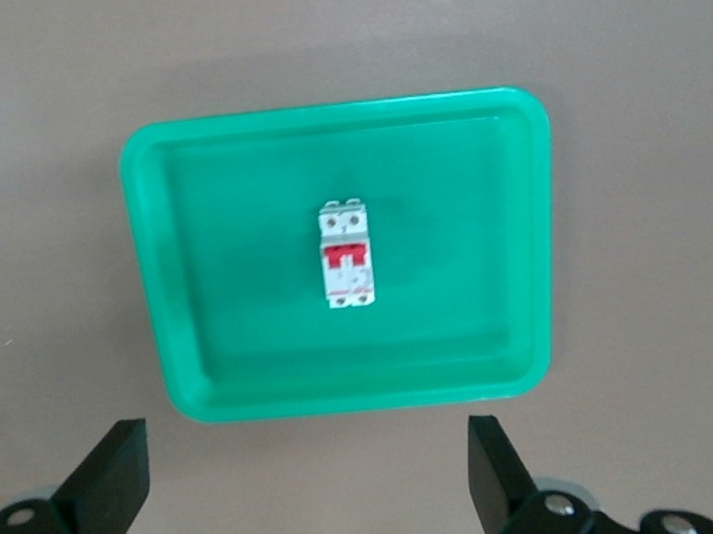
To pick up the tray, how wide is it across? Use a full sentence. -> Edge to edge, the tray spans 0.334 metres.
